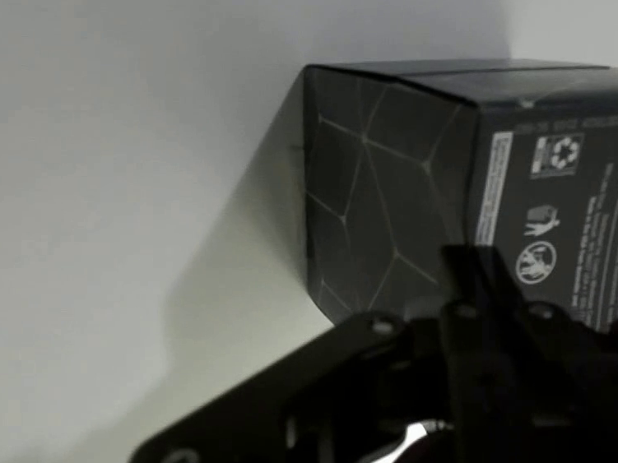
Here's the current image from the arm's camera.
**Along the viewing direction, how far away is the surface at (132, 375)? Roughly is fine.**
Roughly 28 centimetres.

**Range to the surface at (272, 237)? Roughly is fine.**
About 28 centimetres.

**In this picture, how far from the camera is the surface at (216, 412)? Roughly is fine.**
Its depth is about 10 centimetres.

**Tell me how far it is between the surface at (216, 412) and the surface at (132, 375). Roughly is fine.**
roughly 20 centimetres

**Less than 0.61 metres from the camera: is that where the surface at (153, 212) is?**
Yes.

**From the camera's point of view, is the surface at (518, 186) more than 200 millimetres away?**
No.

